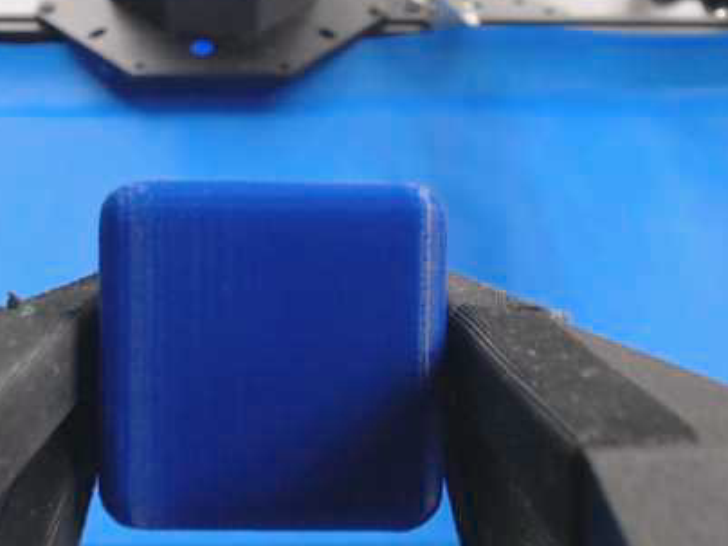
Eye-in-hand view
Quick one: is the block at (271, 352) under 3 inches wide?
Yes
